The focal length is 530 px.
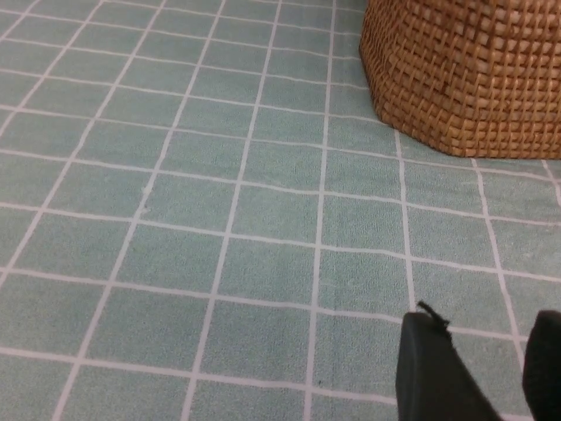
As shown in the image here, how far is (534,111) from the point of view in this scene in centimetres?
32.0

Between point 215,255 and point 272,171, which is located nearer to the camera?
point 215,255

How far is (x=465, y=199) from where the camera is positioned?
0.314 meters

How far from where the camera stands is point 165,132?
0.335 m

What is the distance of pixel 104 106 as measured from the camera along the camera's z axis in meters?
0.348

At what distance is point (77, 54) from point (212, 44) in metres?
0.102

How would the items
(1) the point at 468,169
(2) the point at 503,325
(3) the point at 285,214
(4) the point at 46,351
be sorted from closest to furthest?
1. (4) the point at 46,351
2. (2) the point at 503,325
3. (3) the point at 285,214
4. (1) the point at 468,169

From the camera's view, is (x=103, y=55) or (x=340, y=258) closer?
(x=340, y=258)

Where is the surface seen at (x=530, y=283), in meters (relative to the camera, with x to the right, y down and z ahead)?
(0.128, 0.038, 0.271)

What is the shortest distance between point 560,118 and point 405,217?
120 millimetres

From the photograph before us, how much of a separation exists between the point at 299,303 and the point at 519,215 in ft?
0.488

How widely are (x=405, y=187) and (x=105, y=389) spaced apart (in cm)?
20.0

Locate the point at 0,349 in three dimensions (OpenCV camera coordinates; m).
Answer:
(-0.115, 0.057, 0.218)

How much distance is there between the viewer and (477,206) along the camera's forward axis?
1.017 ft

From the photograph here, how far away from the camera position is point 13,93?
349 millimetres

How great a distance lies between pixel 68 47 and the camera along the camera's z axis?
39.8cm

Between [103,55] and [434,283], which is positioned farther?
[103,55]

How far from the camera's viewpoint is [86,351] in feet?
0.725

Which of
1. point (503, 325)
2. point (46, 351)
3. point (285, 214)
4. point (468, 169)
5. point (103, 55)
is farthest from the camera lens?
point (103, 55)

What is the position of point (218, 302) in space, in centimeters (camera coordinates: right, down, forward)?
(-2.9, 4.3, 24.4)

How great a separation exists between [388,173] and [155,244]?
148mm

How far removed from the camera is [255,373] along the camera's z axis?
0.220m

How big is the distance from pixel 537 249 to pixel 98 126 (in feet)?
0.879
